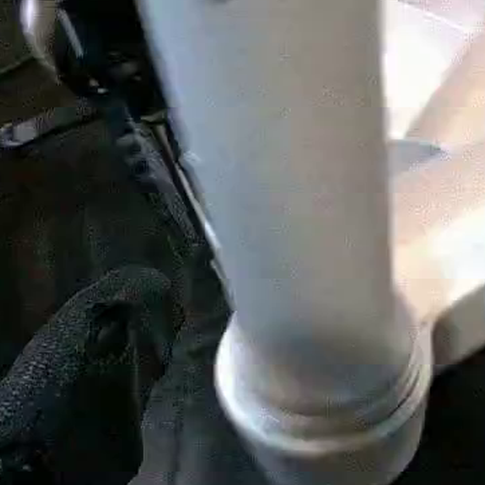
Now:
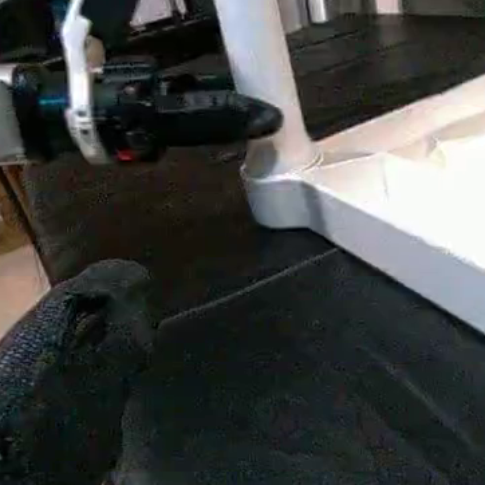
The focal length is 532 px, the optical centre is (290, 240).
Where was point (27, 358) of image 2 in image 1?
on the gripper
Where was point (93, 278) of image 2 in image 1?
on the gripper
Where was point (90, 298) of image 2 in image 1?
on the gripper
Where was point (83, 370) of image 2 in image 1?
on the gripper
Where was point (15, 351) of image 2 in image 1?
on the gripper
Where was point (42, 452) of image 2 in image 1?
on the gripper
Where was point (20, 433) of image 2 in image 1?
on the gripper
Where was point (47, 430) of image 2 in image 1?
on the gripper
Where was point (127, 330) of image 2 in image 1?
on the gripper
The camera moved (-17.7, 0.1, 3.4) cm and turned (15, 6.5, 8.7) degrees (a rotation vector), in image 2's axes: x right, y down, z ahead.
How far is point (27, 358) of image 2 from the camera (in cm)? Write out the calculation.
In image 1: it moves with the camera, so can't triangulate
Estimated depth: about 6.4 cm
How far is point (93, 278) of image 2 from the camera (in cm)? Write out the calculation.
In image 1: it moves with the camera, so can't triangulate
Estimated depth: about 8.0 cm
